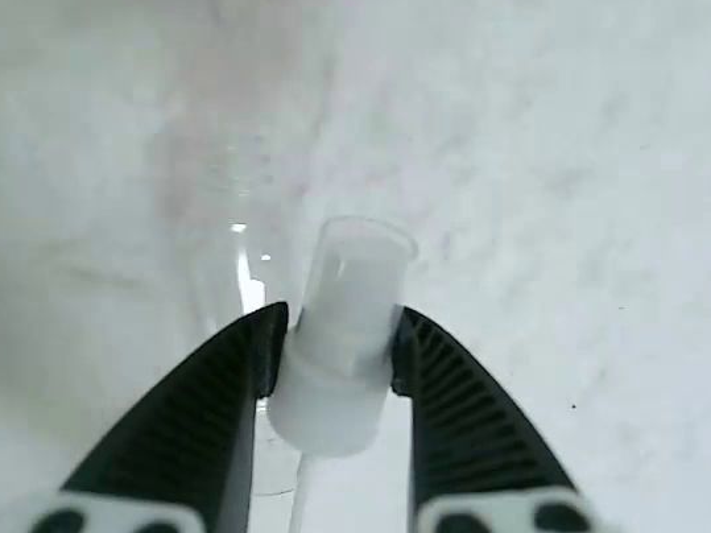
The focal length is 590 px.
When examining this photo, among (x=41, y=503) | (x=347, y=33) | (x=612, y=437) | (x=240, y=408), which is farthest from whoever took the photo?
(x=612, y=437)

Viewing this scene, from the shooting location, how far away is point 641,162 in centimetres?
19.0

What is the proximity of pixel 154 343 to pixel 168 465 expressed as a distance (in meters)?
0.136

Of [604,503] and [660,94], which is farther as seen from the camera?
[604,503]

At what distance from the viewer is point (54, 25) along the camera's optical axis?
0.556 ft

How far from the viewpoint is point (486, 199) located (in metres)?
0.195

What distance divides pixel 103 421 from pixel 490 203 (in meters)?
0.169

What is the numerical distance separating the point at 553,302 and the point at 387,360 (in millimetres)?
98

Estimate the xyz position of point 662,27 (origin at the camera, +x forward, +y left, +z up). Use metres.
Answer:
(0.173, -0.089, 0.070)

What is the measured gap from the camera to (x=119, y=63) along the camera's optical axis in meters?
0.174

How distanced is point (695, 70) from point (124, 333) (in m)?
0.205

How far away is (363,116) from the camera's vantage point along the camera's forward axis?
0.181 m

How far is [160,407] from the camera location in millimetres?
101

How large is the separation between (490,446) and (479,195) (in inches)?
4.44

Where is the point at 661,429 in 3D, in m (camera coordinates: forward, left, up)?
(0.237, -0.121, -0.064)

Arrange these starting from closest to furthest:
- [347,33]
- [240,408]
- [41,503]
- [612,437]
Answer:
1. [41,503]
2. [240,408]
3. [347,33]
4. [612,437]

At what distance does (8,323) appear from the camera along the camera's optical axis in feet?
0.691

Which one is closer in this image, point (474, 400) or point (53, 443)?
point (474, 400)

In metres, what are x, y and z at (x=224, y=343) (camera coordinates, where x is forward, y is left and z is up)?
(0.122, 0.027, -0.016)

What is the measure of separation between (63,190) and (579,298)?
0.578 ft

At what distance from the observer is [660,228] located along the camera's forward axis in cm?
20.0

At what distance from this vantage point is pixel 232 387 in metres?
0.109

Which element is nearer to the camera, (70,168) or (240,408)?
(240,408)
